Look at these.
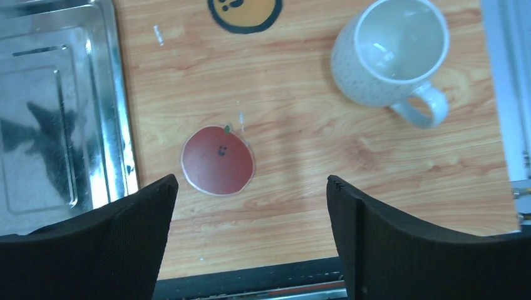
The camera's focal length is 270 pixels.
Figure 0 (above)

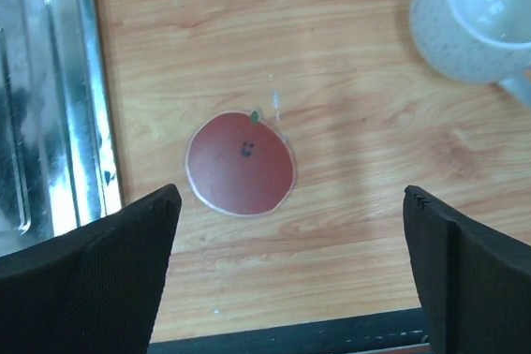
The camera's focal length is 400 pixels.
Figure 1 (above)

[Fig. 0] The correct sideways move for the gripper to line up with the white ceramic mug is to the right.
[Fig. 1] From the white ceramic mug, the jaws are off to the left as seen in the photo.
